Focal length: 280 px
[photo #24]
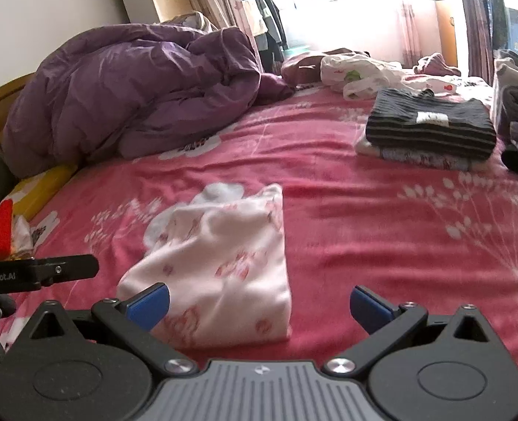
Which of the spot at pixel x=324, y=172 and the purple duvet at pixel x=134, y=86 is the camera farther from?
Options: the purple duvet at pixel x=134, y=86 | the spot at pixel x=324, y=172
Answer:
the purple duvet at pixel x=134, y=86
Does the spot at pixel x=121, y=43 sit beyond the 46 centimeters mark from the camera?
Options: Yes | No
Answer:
Yes
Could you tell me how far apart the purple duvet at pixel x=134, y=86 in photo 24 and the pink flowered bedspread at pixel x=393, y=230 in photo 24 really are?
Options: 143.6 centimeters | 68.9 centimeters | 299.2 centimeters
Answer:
68.9 centimeters
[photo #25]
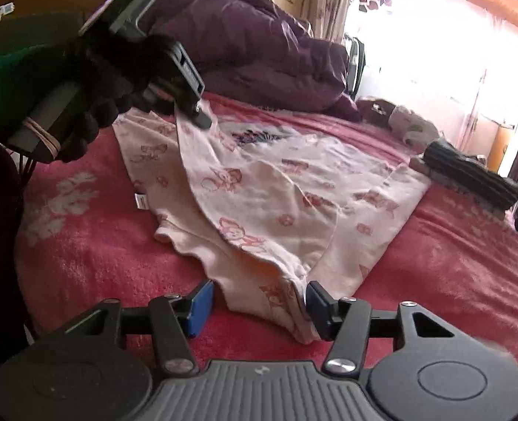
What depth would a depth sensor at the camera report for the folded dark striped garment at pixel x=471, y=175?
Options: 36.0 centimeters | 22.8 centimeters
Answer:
36.0 centimeters
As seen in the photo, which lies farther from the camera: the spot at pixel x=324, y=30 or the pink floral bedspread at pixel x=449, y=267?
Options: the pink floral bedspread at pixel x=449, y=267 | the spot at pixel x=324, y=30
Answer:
the spot at pixel x=324, y=30
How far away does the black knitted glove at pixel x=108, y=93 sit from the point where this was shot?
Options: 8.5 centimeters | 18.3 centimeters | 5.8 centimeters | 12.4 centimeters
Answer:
18.3 centimeters
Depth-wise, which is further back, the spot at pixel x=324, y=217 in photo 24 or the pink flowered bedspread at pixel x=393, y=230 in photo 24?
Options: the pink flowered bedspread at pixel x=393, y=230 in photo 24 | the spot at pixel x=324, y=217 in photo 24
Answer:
the spot at pixel x=324, y=217 in photo 24
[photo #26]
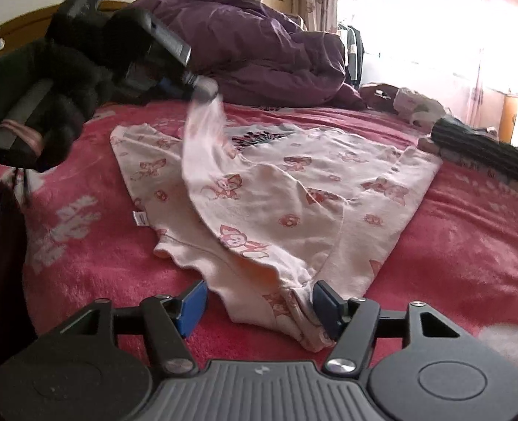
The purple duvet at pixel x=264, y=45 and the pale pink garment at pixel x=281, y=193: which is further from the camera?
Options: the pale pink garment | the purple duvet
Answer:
the purple duvet
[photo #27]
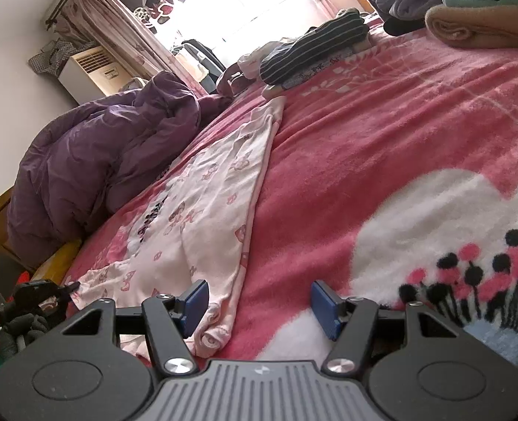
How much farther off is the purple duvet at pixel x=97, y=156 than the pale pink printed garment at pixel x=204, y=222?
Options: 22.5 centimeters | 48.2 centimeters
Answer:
48.2 centimeters
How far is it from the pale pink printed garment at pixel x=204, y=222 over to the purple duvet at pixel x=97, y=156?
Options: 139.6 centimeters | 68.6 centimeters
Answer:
68.6 centimeters
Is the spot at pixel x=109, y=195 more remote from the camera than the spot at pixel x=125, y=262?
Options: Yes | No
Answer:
Yes
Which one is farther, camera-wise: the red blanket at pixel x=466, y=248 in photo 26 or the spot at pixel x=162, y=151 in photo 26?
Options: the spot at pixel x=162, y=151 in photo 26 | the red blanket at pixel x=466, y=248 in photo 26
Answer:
the spot at pixel x=162, y=151 in photo 26
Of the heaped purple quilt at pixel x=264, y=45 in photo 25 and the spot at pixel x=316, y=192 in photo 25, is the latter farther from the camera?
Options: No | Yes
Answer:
No
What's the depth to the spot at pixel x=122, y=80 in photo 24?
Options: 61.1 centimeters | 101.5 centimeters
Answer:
61.1 centimeters
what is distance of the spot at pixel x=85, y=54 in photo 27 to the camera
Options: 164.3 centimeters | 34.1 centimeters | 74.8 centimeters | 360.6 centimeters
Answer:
164.3 centimeters
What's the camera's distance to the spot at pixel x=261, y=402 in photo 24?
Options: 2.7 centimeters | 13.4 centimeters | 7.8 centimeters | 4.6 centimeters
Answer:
4.6 centimeters
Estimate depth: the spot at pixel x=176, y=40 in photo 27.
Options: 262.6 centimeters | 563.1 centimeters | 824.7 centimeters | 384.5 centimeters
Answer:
262.6 centimeters
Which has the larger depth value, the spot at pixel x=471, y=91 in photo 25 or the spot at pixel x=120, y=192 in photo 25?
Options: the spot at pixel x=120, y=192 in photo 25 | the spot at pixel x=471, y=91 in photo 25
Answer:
the spot at pixel x=471, y=91 in photo 25
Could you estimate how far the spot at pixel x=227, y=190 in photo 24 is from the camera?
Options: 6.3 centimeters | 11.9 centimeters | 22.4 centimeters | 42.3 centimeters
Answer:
42.3 centimeters
